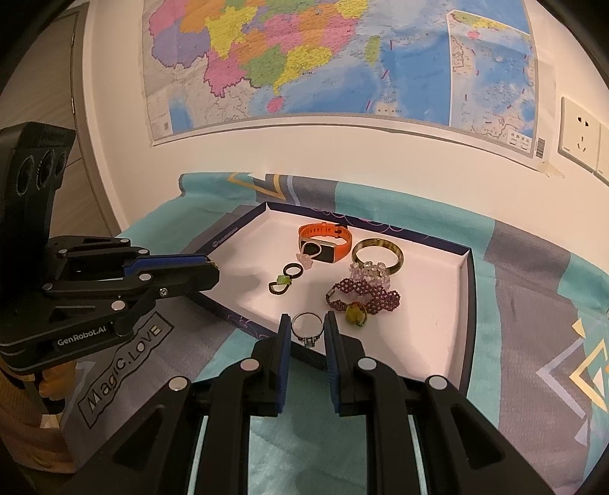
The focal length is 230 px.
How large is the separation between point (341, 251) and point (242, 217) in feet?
0.493

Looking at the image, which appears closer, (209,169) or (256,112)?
(256,112)

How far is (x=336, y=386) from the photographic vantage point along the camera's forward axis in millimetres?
74

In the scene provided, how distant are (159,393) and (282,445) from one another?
115 mm

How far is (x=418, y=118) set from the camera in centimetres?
24.7

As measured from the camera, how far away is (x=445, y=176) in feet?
0.896

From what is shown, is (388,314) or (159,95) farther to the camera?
(159,95)

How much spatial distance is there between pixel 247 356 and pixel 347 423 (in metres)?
0.101

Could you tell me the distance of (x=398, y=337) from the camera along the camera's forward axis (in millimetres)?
189

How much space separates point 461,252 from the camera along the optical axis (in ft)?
0.776

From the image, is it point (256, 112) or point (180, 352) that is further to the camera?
point (256, 112)

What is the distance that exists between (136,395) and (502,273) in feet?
1.425

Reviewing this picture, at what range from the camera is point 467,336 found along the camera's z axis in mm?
157

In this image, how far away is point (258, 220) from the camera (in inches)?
13.57

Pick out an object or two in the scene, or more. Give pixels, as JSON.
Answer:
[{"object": "silver ring", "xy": [307, 329]}]

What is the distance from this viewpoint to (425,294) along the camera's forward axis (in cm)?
22.3

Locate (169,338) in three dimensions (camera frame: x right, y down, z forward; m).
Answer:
(-0.140, 0.077, 0.201)

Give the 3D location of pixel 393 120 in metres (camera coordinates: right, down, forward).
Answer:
(0.123, -0.201, 0.266)
